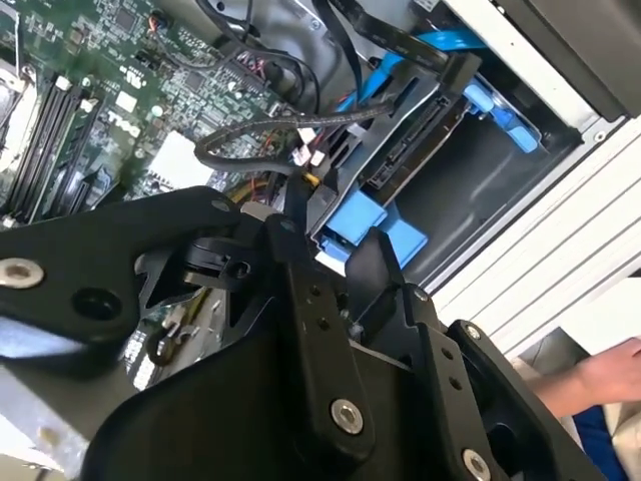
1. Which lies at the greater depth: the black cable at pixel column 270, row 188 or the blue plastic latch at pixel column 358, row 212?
the black cable
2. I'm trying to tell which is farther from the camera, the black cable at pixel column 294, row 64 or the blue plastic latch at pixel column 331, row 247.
the black cable
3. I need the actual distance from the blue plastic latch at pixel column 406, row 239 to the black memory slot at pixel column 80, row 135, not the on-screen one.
roughly 26.7 centimeters
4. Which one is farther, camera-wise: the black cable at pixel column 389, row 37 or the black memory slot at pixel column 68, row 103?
the black memory slot
